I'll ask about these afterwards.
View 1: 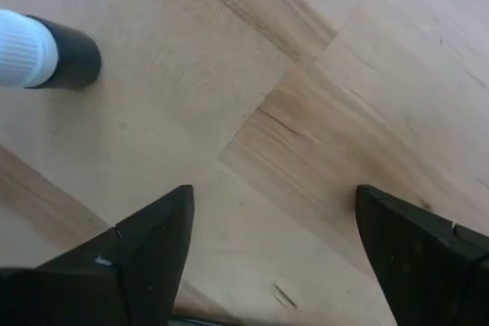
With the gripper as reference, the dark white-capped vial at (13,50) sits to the left.
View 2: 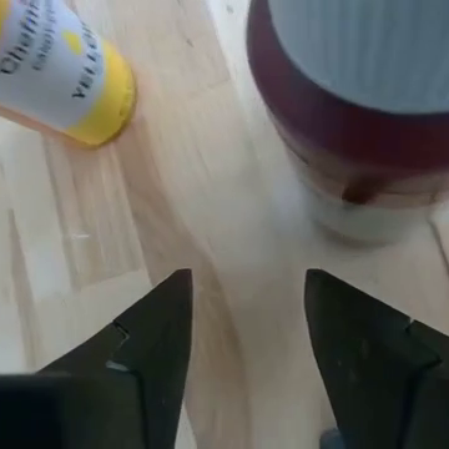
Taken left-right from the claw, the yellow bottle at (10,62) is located 54 millimeters left.
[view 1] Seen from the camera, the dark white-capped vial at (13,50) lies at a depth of 68 millimeters.
